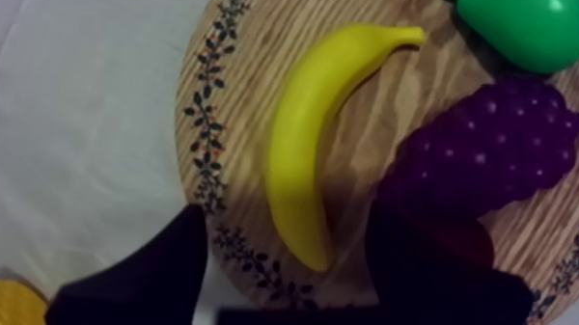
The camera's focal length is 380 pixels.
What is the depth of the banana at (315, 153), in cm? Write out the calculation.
Actual span ~ 13.6 cm
Opposite edges: (280, 236), (370, 24)
Apparent span = sqrt((370 - 280)**2 + (236 - 24)**2) = 230 px
Depth = focal length * actual span / apparent span = 380 * 13.6 / 230 = 22.5 cm
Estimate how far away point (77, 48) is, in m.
0.297
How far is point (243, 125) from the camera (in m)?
0.242
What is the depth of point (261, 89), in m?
0.243
